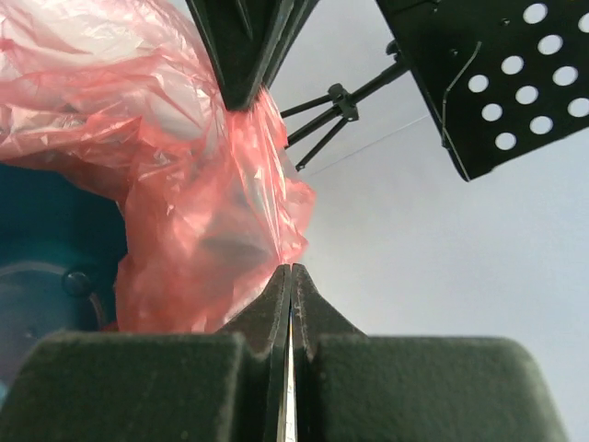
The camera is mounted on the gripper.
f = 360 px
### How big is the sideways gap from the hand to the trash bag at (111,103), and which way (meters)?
0.101 meters left

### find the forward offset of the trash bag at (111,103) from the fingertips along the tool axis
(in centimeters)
Approximately 9.8 centimeters

